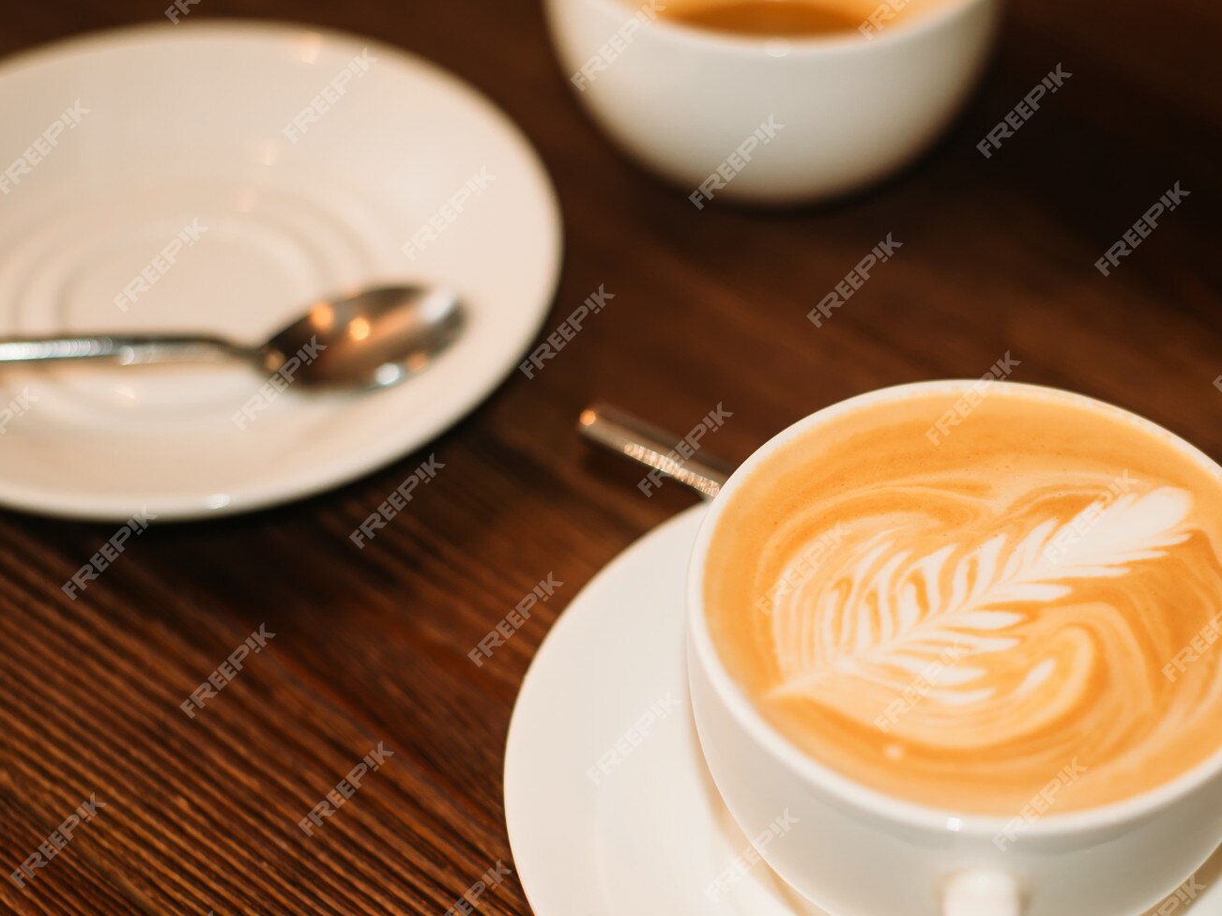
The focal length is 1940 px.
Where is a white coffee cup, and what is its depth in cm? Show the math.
Pixel: (962, 853)
Endpoints: (697, 735), (1193, 870)
Size in the image = sqrt((1193 - 697)^2 + (870 - 735)^2) = 514 px
True size ≈ 7.7 cm
Depth = focal length * true size / size in the image = 1940 * 7.7 / 514 = 29.1 cm
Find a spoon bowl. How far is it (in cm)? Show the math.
Pixel: (365, 337)
Endpoints: (262, 363), (463, 312)
Size in the image = sqrt((463 - 262)^2 + (363 - 312)^2) = 207 px
True size ≈ 4.6 cm
Depth = focal length * true size / size in the image = 1940 * 4.6 / 207 = 43.1 cm
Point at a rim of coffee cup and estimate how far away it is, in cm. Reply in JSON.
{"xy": [962, 817], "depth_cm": 28.3}
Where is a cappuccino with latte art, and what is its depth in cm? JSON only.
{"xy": [996, 598], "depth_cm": 31.7}
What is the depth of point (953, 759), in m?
0.295
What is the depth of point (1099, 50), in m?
0.524
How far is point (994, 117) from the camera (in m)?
0.505
